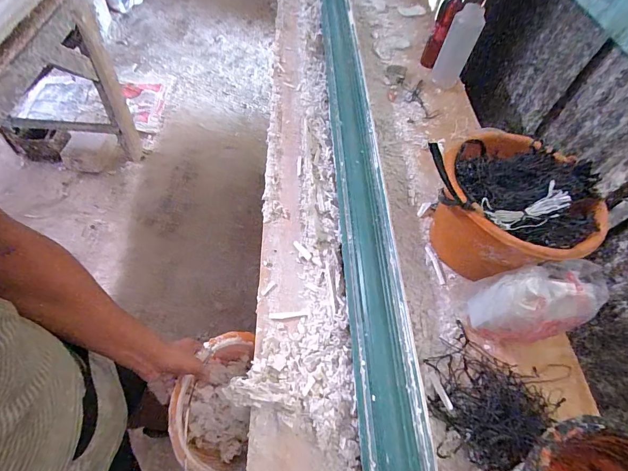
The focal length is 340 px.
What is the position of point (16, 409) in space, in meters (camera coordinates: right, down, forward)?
(-0.255, 0.149, 0.276)

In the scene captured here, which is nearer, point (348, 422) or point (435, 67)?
point (348, 422)

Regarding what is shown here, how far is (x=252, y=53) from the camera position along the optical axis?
247.7 centimetres

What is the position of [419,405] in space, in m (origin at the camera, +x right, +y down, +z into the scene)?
(0.167, 0.272, 0.549)

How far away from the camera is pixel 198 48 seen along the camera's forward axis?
244.9 cm

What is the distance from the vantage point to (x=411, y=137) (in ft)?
3.23

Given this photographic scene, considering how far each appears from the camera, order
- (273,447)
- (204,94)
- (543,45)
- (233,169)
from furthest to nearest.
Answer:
1. (204,94)
2. (233,169)
3. (543,45)
4. (273,447)

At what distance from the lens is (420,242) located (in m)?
0.77

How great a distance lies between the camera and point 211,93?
7.404 feet

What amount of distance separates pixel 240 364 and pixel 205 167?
143.5cm

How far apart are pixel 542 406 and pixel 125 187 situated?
188.5 cm

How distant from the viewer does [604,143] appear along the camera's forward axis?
1.18 m

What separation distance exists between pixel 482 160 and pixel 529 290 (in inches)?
10.47

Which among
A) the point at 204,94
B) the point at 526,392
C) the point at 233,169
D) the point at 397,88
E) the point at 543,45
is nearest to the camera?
the point at 526,392

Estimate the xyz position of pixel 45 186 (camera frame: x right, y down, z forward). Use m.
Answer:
(-1.384, -0.249, 1.683)

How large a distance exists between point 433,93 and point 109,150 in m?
1.56

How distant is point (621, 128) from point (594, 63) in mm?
284

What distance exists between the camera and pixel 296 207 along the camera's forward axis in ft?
2.55

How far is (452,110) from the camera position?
1084 mm

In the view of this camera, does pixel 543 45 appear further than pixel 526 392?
Yes

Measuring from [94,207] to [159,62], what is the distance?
4.095 feet

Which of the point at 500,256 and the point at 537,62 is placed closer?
the point at 500,256

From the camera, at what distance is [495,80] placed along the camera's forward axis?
1725 millimetres
